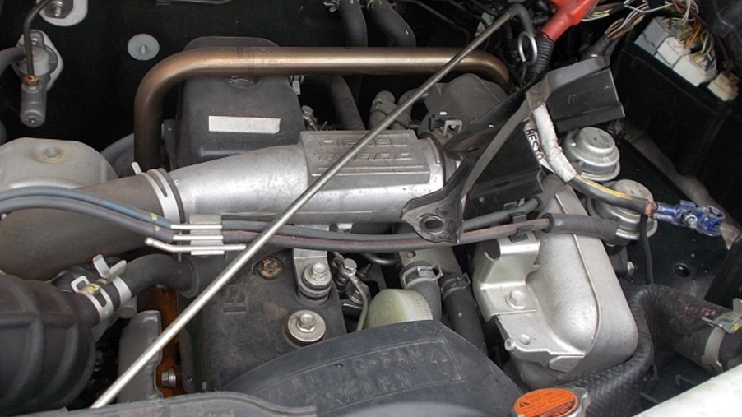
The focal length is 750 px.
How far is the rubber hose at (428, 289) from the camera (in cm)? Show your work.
Endpoints: (433, 265), (433, 319)
Physical size ~ 5.2 cm
Size in pixels = 319 - 265 = 54 px
Distance = focal length * physical size / size in pixels = 750 * 5.2 / 54 = 72.2 cm
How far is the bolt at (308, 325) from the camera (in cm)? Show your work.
Endpoints: (285, 327), (326, 327)
Physical size ~ 3.7 cm
Size in pixels = 326 - 285 = 41 px
Distance = focal length * physical size / size in pixels = 750 * 3.7 / 41 = 67.7 cm
